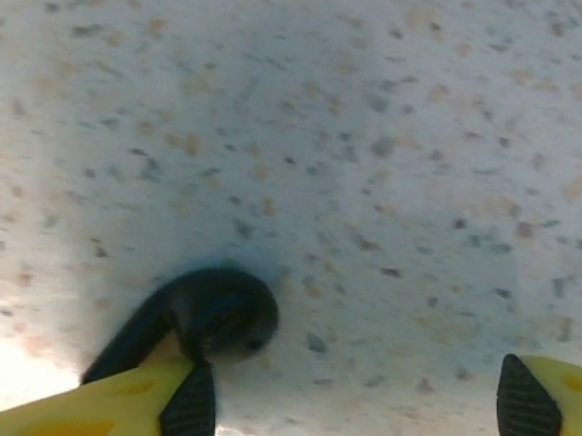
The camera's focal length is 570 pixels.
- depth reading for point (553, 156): 9.2 cm
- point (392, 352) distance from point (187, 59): 5.9 cm
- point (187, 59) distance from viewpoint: 8.7 cm
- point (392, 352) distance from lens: 9.9 cm
